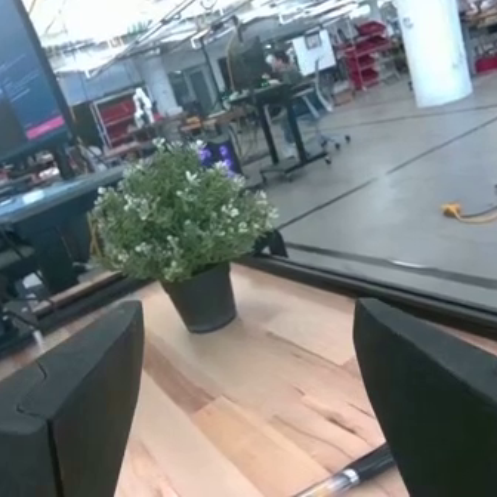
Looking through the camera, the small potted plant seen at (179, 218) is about 19.5 inches away.
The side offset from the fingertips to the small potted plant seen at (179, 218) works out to 1.4 inches left.
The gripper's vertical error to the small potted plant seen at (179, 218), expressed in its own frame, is 4.1 inches down.
